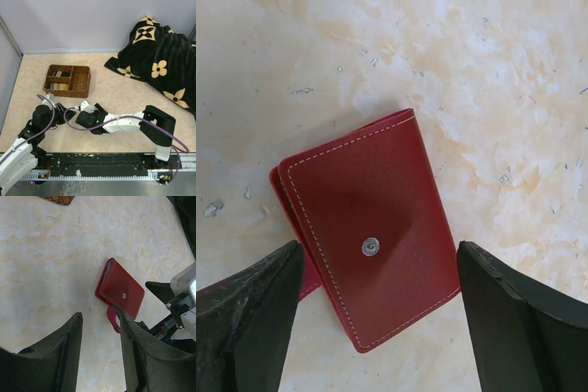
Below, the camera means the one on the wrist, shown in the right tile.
For the fingers to line up with the red card holder near (372, 229), the hand should shift 0.005m to the left.
The camera is separated from the red card holder near (372, 229) by 0.164m.
